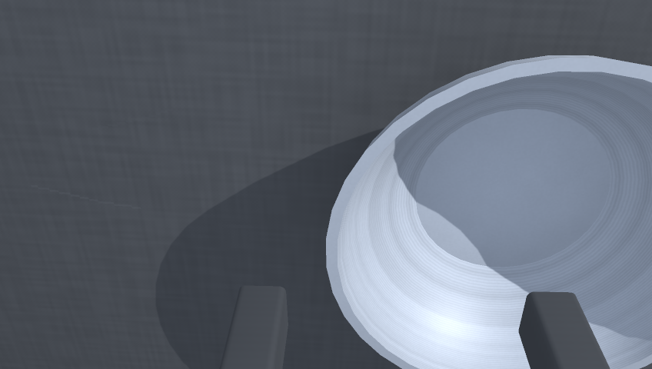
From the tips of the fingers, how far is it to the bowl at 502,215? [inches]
The Euclidean distance from the gripper fingertips to the bowl at 502,215 is 3 inches.
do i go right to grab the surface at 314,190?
No
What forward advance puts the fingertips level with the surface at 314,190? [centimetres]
The axial distance from the jaws to the surface at 314,190 is 7 centimetres.
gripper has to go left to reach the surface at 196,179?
Yes
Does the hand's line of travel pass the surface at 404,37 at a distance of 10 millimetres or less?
No
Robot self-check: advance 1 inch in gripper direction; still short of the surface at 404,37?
Yes
